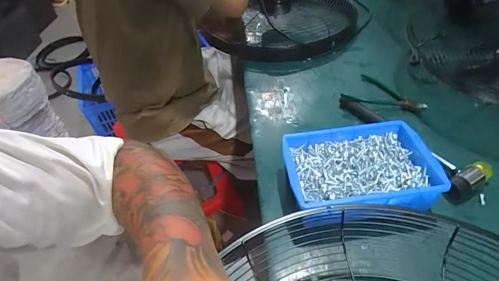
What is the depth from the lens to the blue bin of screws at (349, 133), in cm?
44.2
